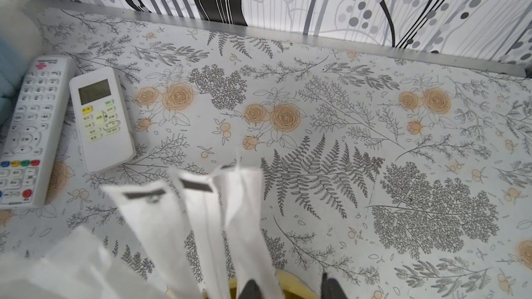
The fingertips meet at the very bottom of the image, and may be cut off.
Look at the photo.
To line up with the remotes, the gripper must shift left.
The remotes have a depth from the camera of 29.2 centimeters.
